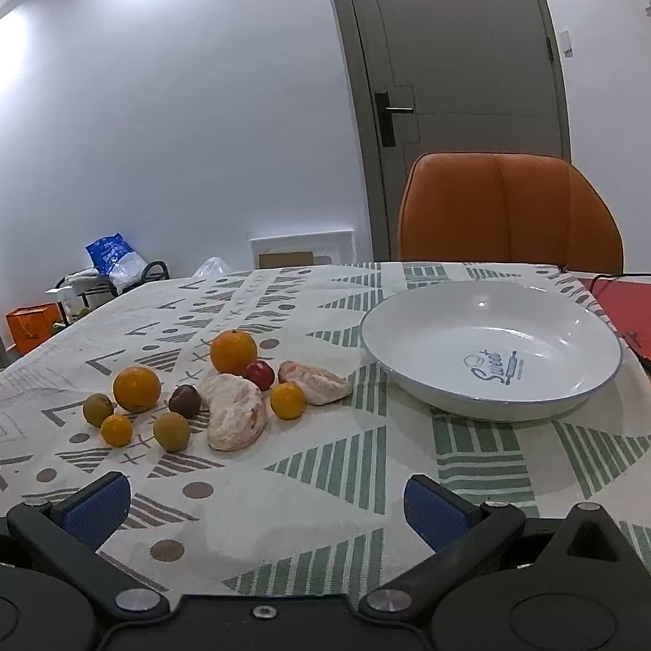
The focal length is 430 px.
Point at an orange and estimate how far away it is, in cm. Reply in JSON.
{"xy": [235, 348], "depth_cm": 35.8}
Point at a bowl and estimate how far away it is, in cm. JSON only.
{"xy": [483, 351], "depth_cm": 32.3}
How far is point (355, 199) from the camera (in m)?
1.649
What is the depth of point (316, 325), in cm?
42.0
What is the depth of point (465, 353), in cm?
32.6
